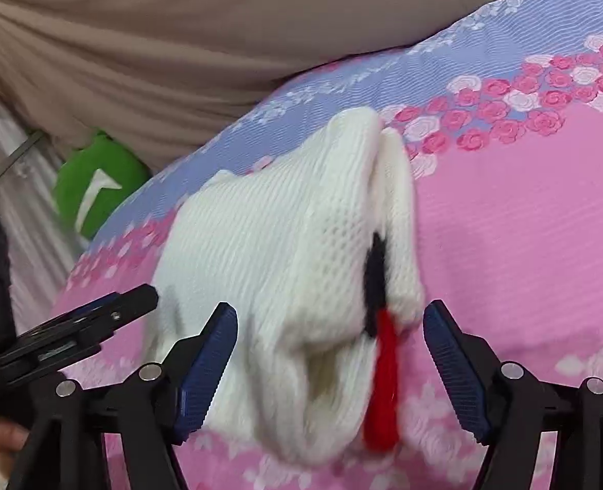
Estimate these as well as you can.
farther from camera: the point at (x=312, y=81) than the point at (x=77, y=346)? Return a boolean. true
For the log: distance between the point at (x=182, y=347) and the point at (x=460, y=354) (centimetres)? Number only. 8.2
Figure out whether the point at (x=80, y=54) or the point at (x=460, y=354) is nearer the camera. point at (x=460, y=354)
